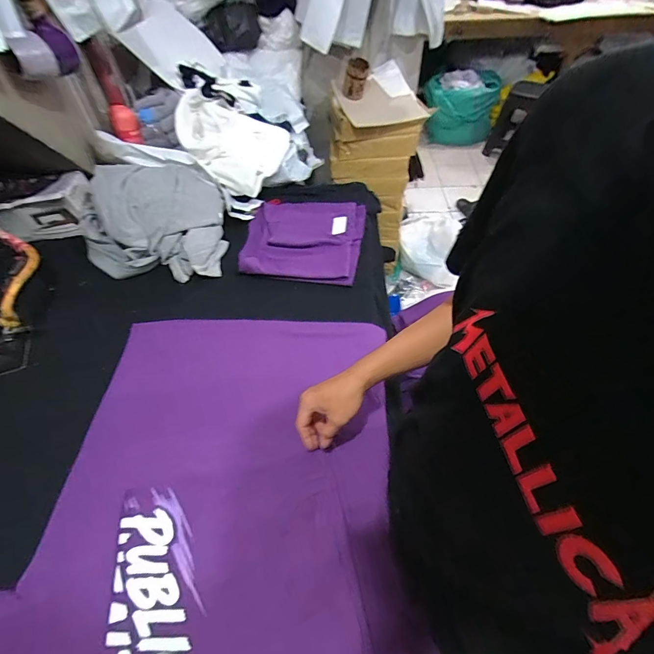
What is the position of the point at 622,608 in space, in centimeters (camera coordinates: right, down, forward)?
(14.3, 13.7, 18.1)

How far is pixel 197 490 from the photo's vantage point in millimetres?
569

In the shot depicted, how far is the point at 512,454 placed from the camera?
0.769 ft

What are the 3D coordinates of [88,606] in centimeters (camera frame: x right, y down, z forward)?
(-30.6, 35.9, 47.9)

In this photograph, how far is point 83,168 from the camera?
0.916 meters

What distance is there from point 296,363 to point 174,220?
456mm

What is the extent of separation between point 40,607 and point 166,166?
877 millimetres

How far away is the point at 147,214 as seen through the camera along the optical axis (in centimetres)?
83.5

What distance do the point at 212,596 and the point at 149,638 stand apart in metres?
0.081

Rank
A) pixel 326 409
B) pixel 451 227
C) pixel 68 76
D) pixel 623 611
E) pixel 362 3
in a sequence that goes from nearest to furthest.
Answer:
pixel 623 611 < pixel 326 409 < pixel 68 76 < pixel 362 3 < pixel 451 227

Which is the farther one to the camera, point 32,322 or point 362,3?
point 362,3

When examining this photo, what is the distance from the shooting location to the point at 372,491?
561 mm

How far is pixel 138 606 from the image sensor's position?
0.475m

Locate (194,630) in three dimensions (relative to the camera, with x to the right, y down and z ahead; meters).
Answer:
(-0.165, 0.377, 0.463)

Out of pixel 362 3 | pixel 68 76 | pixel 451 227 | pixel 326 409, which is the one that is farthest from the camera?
pixel 451 227

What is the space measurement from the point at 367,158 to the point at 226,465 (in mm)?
1255

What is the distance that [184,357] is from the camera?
699mm

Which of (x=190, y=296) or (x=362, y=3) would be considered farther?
(x=362, y=3)

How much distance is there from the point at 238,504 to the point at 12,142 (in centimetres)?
85.1

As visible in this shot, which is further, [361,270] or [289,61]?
[289,61]

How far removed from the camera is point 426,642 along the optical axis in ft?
1.535

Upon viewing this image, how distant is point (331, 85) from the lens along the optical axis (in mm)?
1403

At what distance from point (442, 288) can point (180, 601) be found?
1639mm
